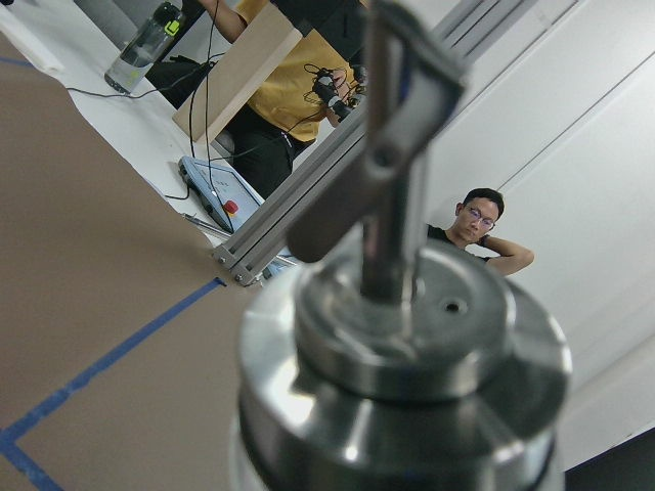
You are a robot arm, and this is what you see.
What's the depth of the point at column 111, row 186 in this frame?
=> Approximately 23.2 inches
Find which of the point at column 211, row 267 and the point at column 154, row 464 lies farther from the camera.
=> The point at column 211, row 267
Work out how far the point at column 14, row 150 is from the camera's viewpoint.
=> Approximately 19.8 inches
What depth would a depth sensor at the camera report for the point at column 365, row 472?
=> Approximately 4.0 inches
i need the depth for the point at column 256, row 58
=> Approximately 48.0 inches
What distance separates the point at column 111, row 84 from the camera?
=> Approximately 44.1 inches
